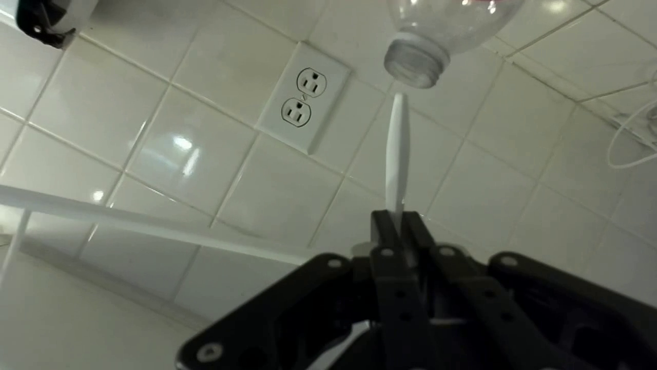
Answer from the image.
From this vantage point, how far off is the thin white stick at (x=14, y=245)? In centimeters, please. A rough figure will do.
40 cm

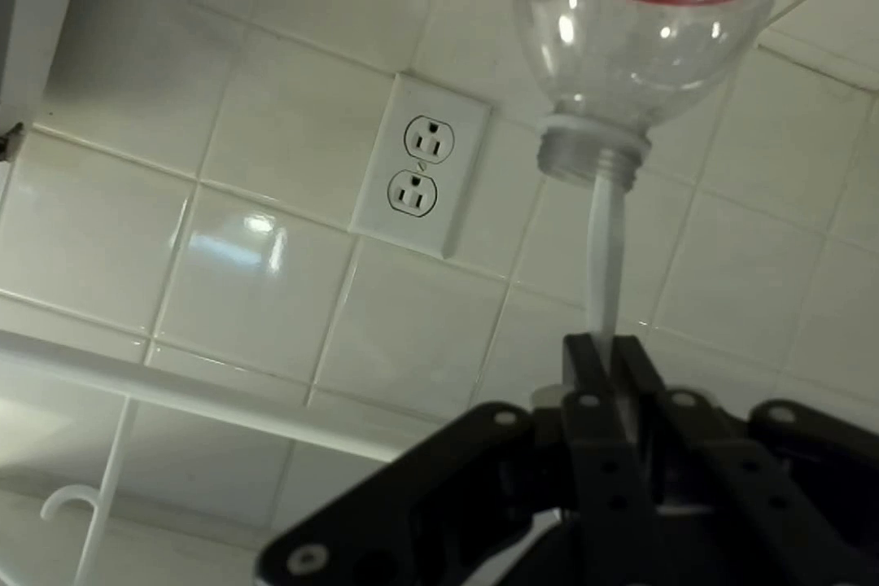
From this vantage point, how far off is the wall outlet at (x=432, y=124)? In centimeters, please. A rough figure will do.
41 cm

